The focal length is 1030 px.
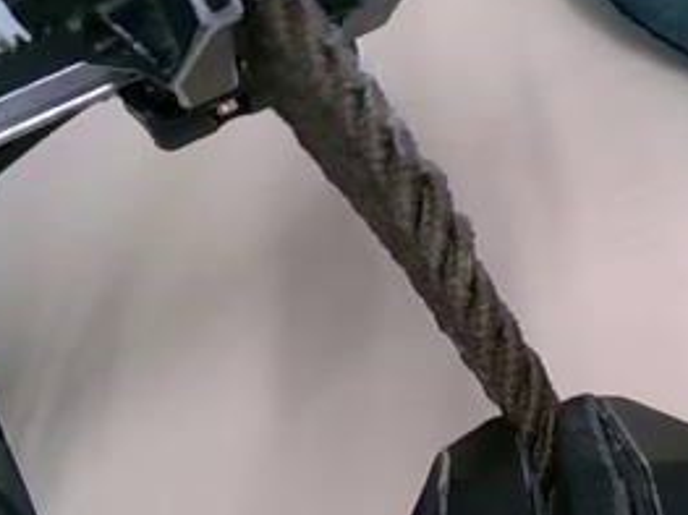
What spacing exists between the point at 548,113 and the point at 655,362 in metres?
0.104

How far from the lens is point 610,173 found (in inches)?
12.02

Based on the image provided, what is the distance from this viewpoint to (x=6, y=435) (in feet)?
1.326

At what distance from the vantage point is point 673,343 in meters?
0.261

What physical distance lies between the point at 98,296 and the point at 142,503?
0.098 m

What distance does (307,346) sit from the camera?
1.077 feet

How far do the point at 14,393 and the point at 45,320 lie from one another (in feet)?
0.101

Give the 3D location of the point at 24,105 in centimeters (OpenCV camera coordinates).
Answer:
(-5.1, -2.4, 17.9)

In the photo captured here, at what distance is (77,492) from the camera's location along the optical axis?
0.364 m

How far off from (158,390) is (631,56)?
0.193 m

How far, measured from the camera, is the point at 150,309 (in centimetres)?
38.7

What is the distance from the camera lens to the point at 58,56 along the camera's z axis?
0.165 metres

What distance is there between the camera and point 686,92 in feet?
1.008

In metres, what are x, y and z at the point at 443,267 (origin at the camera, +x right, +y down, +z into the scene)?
(0.008, 0.001, 0.087)

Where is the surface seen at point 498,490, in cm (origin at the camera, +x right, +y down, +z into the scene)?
(1.1, 1.7, 7.2)

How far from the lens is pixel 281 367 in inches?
13.02
